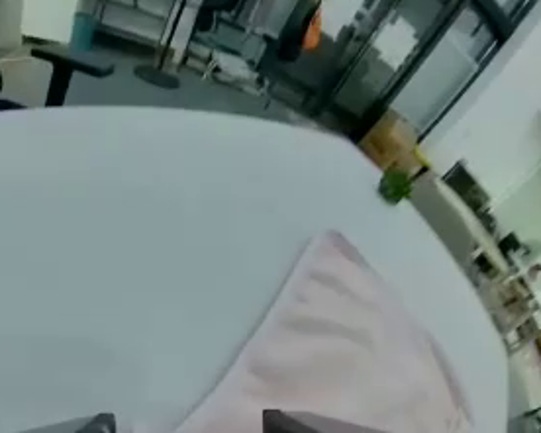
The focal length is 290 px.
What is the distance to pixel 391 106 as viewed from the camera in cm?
405.1

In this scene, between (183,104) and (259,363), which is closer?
(259,363)

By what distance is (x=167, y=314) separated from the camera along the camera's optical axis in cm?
17.6

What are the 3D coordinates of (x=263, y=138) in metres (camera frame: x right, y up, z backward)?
(-0.008, 0.122, -0.473)

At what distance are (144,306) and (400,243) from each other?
454 millimetres

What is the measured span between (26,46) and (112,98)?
1.31 metres

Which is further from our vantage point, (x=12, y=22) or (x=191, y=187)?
(x=12, y=22)

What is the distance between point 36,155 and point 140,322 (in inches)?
6.88

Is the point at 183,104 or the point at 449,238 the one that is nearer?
the point at 449,238

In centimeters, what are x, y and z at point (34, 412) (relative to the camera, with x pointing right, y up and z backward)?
(-10.9, -9.2, -9.0)

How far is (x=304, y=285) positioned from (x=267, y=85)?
336.7cm

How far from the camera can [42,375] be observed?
0.10m

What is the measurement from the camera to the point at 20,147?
0.20m

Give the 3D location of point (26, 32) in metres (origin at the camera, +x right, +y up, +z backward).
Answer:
(-1.937, 1.754, -1.877)

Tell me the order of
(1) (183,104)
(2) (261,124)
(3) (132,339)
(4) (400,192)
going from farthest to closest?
(1) (183,104)
(4) (400,192)
(2) (261,124)
(3) (132,339)

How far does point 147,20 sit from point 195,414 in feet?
10.62

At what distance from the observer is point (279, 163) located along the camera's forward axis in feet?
1.44

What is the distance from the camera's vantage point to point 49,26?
75.87 inches

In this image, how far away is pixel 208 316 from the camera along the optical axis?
0.20 m

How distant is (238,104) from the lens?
280.5 cm

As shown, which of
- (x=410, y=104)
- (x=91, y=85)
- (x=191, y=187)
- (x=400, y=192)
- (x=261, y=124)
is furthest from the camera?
(x=410, y=104)

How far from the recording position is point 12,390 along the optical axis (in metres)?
0.09

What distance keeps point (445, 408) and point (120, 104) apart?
211.5 cm
